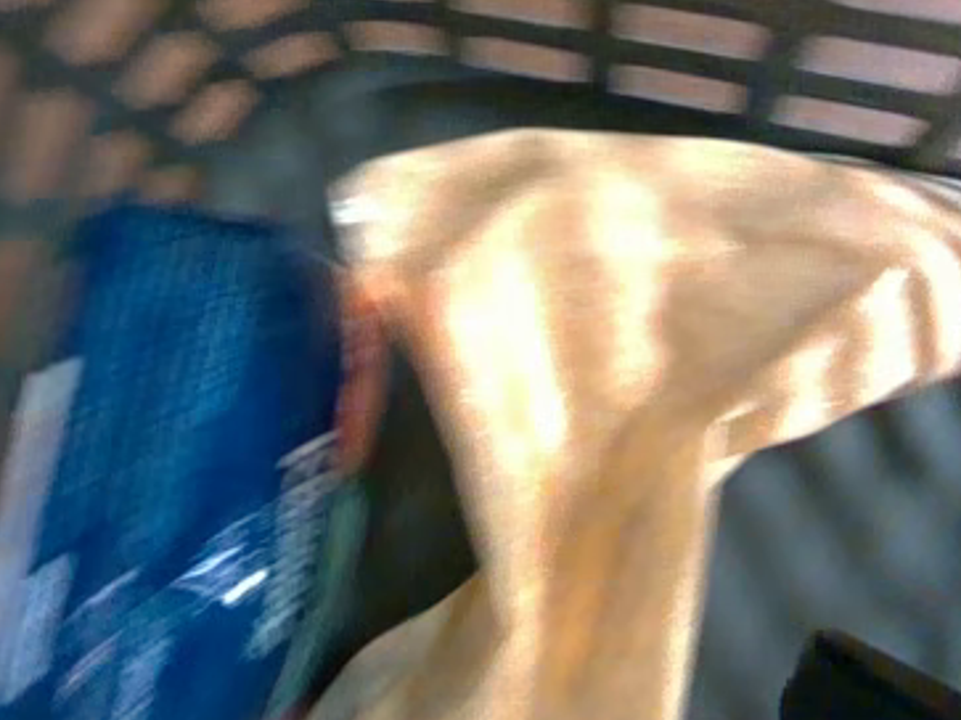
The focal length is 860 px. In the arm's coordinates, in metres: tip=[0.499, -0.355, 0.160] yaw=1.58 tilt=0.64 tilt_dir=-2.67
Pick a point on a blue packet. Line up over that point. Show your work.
Blue packet: at (186, 506)
Where the gripper would land: (505, 581)
Error right in the image ≈ -0.055 m
Error up in the image ≈ 0.016 m
Image right, in the arm's axes = (cos(yaw), sin(yaw)) = (cos(1.58), sin(1.58)) = (-0.009, 1.000)
Image up, in the arm's axes = (-sin(yaw), cos(yaw)) = (-1.000, -0.009)
Move = error right × image right + error up × image up = -0.055 × (-0.009, 1.000) + 0.016 × (-1.000, -0.009) = (-0.016, -0.055) m
Goal = tip + move = (0.499, -0.355) + (-0.016, -0.055) = (0.483, -0.410) m
Distance to move = √((-0.016)² + (-0.055)²) = 0.057 m
Already lined up (within 0.02 m)? 0.057 ≥ 0.02, so no
